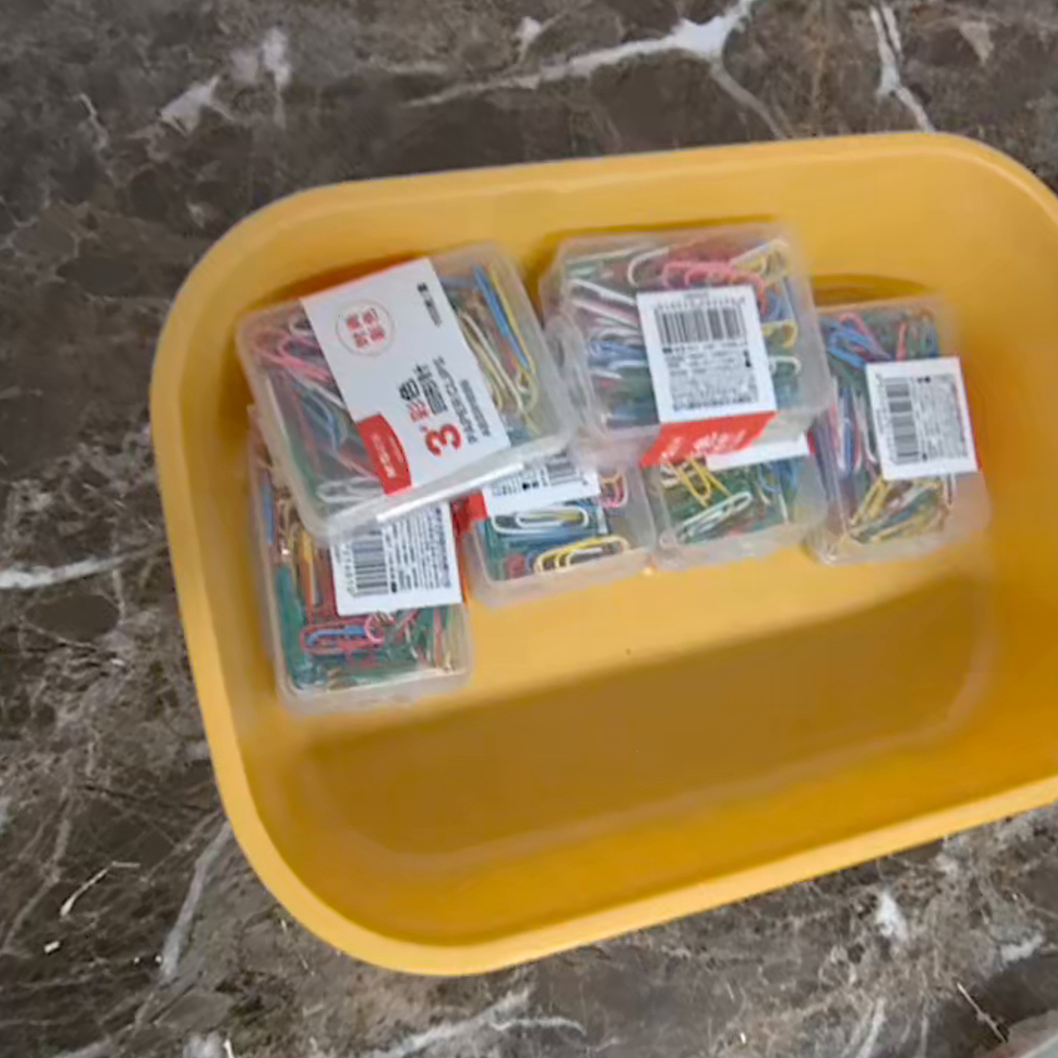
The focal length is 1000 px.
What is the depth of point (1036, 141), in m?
0.349
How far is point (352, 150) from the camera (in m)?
0.289
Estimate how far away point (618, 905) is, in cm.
21.6
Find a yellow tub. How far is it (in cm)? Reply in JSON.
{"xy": [713, 733], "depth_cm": 29.1}
